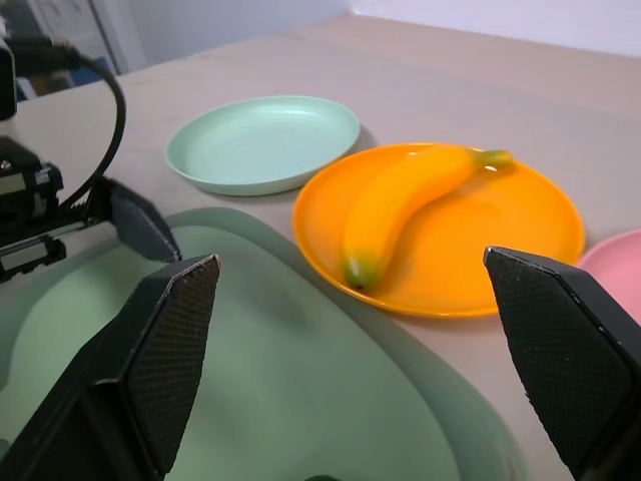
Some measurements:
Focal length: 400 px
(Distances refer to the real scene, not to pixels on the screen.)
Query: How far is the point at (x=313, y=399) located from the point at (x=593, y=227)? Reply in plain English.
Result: My estimate is 22.5 cm.
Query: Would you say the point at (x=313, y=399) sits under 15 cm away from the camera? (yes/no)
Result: No.
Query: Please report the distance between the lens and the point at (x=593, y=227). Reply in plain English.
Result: 27.2 cm.
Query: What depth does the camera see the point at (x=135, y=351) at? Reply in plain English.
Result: Its depth is about 6.0 cm.
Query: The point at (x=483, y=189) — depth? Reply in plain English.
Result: Approximately 31.2 cm.
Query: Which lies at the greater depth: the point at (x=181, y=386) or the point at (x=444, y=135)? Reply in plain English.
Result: Probably the point at (x=444, y=135).
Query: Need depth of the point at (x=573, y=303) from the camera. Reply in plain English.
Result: Around 6.9 cm.
